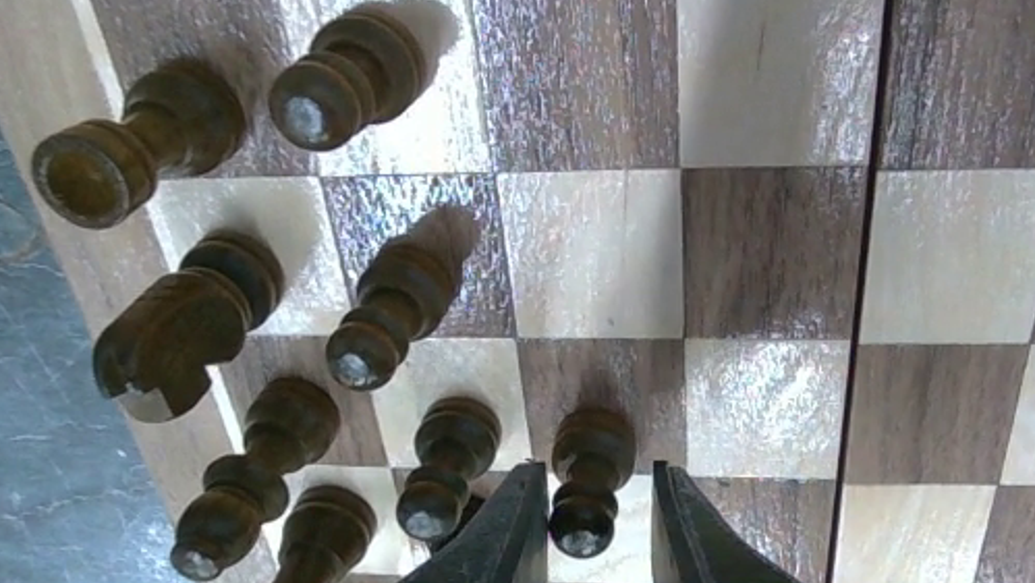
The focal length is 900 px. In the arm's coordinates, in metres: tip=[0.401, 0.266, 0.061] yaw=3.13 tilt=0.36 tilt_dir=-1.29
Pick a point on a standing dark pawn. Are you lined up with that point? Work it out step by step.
Standing dark pawn: at (588, 472)
Going straight down, the gripper lands at: (601, 465)
Gap right in the image ≈ -0.003 m
Gap up in the image ≈ -0.002 m
Image right, in the arm's axes = (cos(yaw), sin(yaw)) = (cos(3.13), sin(3.13)) = (-1.000, 0.012)
Image up, in the arm's axes = (-sin(yaw), cos(yaw)) = (-0.012, -1.000)
Move = gap right × image right + gap up × image up = -0.003 × (-1.000, 0.012) + (-0.002) × (-0.012, -1.000) = (0.003, 0.002) m
Target = tip + move = (0.401, 0.266) + (0.003, 0.002) = (0.404, 0.268) m
Distance to move = √(0.003² + 0.002²) = 0.004 m
Lined up (within 0.02 m)? 0.004 < 0.02, so yes
